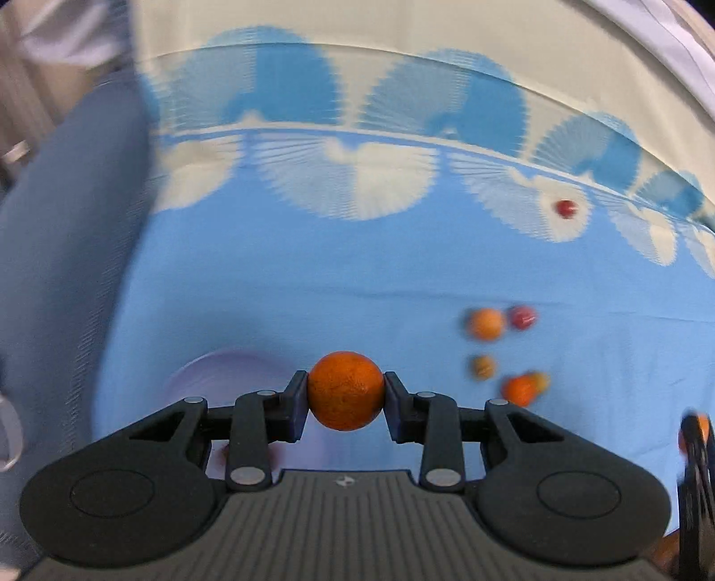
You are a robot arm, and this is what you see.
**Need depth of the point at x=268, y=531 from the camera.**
Close to 4.4 centimeters.

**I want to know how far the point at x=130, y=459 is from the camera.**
Estimated at 5.6 centimeters.

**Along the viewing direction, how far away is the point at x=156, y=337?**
34.8 centimeters.

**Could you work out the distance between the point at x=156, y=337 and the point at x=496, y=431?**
~38.1 centimeters

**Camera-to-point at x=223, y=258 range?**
Roughly 40.3 centimeters.

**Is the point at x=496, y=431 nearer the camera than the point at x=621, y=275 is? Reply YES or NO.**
YES

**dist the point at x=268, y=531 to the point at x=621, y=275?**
It's about 59.9 centimeters.

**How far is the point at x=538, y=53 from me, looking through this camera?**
Depth: 32.7 centimeters.

